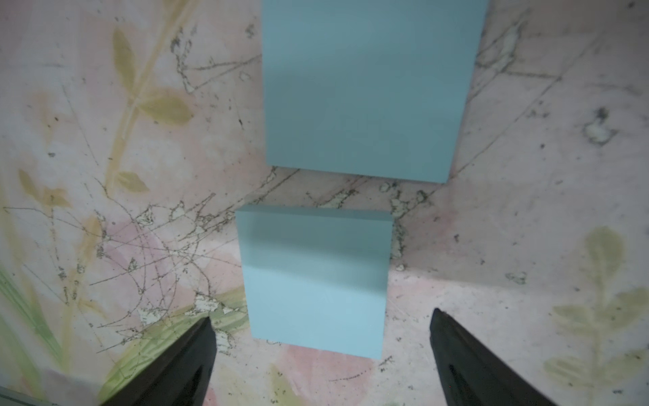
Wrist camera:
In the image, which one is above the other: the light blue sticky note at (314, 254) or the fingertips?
the light blue sticky note at (314, 254)
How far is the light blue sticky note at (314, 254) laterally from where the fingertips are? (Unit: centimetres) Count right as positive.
-0.4
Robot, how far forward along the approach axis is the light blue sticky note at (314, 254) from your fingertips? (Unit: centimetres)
2.7
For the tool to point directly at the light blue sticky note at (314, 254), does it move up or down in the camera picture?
up
